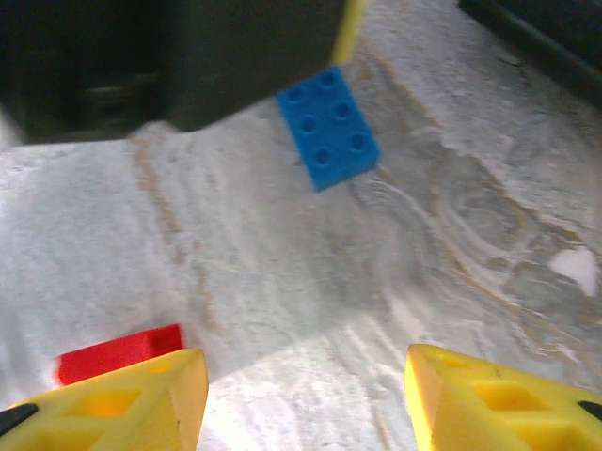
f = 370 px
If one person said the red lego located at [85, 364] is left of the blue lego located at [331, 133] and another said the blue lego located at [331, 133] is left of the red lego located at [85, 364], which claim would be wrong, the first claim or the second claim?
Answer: the second claim
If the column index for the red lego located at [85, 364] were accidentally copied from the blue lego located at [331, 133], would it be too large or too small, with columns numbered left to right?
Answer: too large
